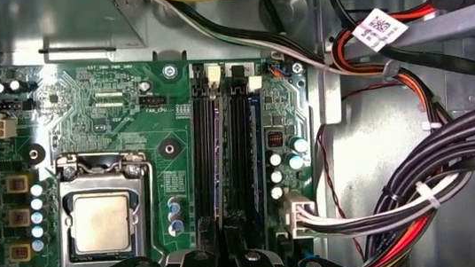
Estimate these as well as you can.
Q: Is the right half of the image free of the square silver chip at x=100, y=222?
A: Yes
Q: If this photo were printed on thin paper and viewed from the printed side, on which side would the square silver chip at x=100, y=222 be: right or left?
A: Left
